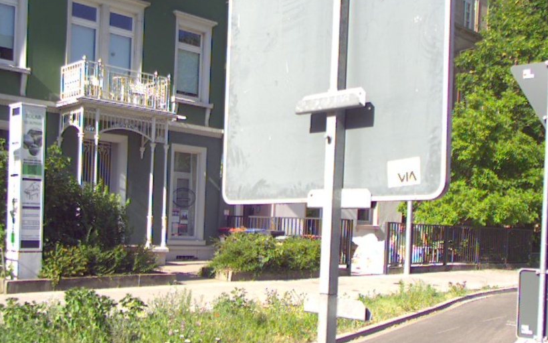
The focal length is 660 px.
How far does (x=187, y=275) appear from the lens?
16046 mm

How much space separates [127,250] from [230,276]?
9.21 feet

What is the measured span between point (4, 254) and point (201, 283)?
14.5 ft

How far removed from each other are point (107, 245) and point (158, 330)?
24.3ft

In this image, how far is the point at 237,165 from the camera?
3.44m

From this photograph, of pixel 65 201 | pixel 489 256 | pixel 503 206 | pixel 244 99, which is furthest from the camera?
pixel 489 256

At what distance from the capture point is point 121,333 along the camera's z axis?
7.08 meters

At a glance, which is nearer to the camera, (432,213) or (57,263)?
(57,263)

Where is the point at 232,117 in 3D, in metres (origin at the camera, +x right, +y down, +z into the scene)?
(-0.22, -0.26, 3.48)

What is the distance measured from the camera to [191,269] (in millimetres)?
17470

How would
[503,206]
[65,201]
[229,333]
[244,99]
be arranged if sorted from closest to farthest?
[244,99], [229,333], [65,201], [503,206]

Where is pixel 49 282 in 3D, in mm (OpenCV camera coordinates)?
(-4305, 2031, 12281)

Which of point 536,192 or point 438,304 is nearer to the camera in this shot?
point 438,304

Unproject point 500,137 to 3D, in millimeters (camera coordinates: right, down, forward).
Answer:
(8274, -1134, 25678)

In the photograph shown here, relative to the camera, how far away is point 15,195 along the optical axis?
12383 millimetres

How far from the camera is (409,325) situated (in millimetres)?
10487

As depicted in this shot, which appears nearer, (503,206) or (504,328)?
(504,328)

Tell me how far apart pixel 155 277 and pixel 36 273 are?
265 centimetres

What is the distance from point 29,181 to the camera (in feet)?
40.6

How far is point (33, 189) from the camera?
490 inches

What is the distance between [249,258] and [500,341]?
796 centimetres

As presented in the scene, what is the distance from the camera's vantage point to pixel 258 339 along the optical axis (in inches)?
325

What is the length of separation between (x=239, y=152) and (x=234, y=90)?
32 centimetres
